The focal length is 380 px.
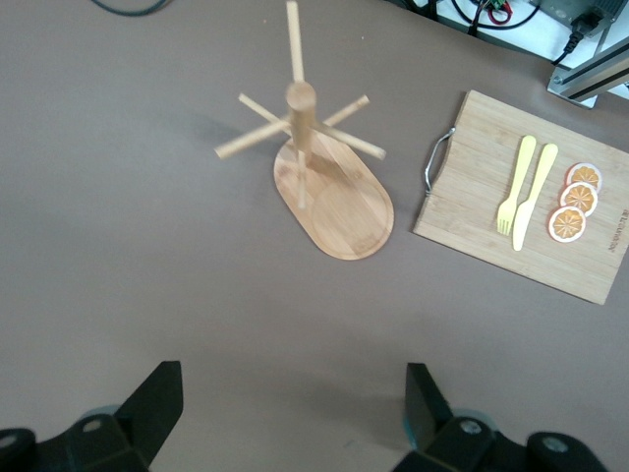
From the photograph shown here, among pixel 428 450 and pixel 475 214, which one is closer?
pixel 428 450

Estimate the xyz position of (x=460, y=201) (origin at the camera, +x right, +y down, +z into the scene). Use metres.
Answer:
(0.223, -0.061, 0.593)

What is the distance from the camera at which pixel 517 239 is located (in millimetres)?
595

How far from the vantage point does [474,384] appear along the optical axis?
0.621 meters

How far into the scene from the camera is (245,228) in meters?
0.603

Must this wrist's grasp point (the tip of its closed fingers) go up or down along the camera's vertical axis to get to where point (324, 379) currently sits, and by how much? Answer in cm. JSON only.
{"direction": "down", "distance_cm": 16.2}

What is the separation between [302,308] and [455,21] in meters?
0.519

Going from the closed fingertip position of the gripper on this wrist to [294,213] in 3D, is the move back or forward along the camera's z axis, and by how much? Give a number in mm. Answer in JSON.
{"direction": "forward", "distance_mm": 430}

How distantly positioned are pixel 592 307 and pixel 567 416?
0.610 feet

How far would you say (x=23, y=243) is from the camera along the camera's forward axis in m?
0.594

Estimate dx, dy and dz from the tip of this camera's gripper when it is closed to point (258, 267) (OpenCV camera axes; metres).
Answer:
(-0.083, -0.018, 0.441)

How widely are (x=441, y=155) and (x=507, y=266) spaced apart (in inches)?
8.06

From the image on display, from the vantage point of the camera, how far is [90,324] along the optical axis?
1.972 ft

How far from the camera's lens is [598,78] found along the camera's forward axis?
0.529 m

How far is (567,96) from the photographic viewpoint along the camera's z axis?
59.8 centimetres

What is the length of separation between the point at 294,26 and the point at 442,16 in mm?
388

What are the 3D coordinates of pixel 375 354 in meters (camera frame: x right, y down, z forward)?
(0.094, 0.185, 0.615)

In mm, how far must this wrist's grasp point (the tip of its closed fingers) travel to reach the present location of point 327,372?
475

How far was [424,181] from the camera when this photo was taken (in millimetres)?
606

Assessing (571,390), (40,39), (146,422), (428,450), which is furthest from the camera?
(571,390)

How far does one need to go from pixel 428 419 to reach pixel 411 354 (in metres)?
0.529

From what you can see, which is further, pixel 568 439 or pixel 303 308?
pixel 303 308

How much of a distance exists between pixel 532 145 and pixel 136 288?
660 mm

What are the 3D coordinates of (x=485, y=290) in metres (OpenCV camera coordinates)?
(0.272, 0.082, 0.616)

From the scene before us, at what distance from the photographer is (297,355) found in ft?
2.007

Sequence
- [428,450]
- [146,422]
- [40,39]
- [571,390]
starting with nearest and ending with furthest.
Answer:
[428,450] → [146,422] → [40,39] → [571,390]

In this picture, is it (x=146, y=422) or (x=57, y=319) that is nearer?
(x=146, y=422)
